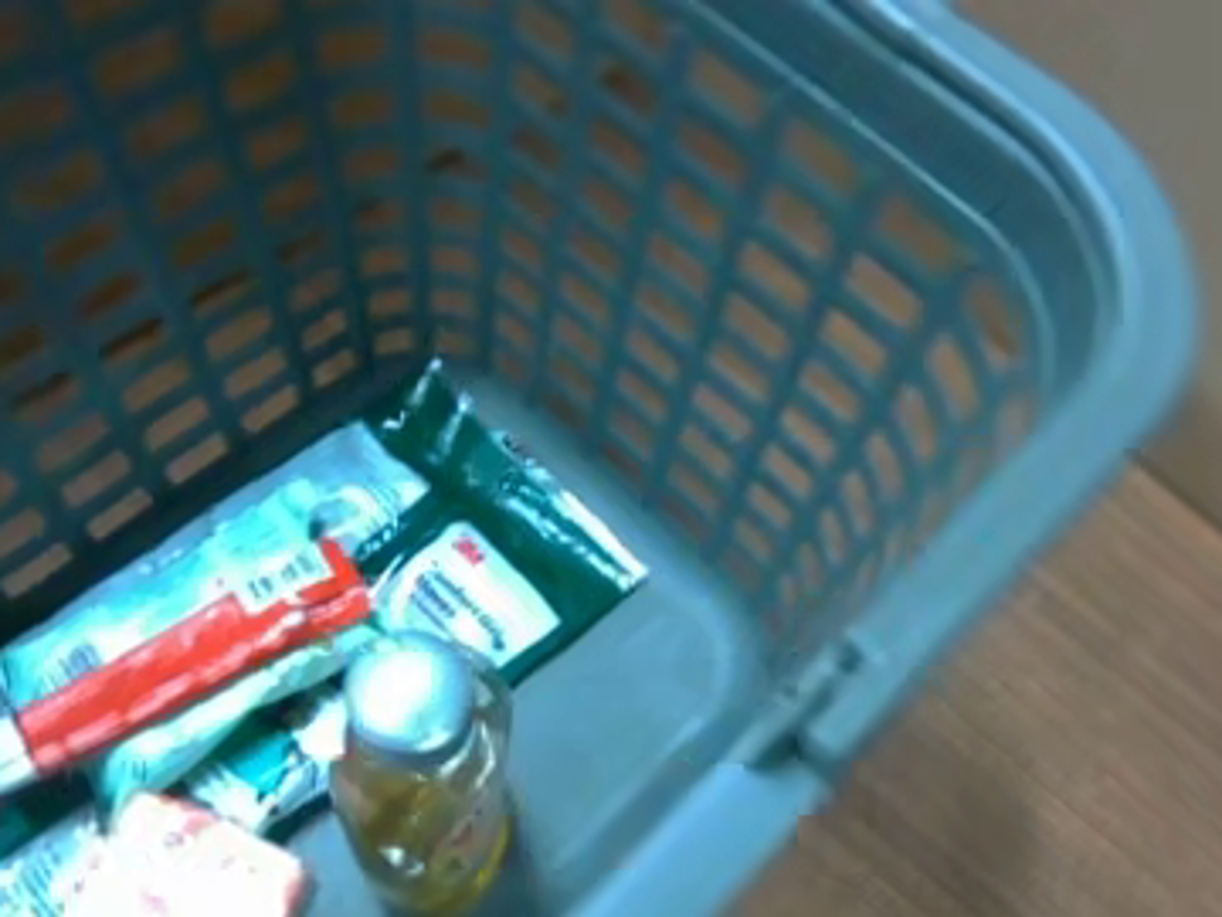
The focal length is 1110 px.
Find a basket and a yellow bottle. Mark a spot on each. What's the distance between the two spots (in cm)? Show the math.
Basket: pixel (35, 253), depth ≈ 32.4 cm
Yellow bottle: pixel (422, 769), depth ≈ 27.4 cm
Gap across the image ≈ 19.4 cm
Depth gap = 32.4 - 27.4 = 5.0 cm
Total distance = sqrt(gap across the image^2 + depth gap^2) = sqrt(19.4^2 + 5.0^2) = 20.0 cm
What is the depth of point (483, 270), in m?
0.43
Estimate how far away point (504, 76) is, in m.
0.36
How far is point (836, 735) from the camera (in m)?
0.18
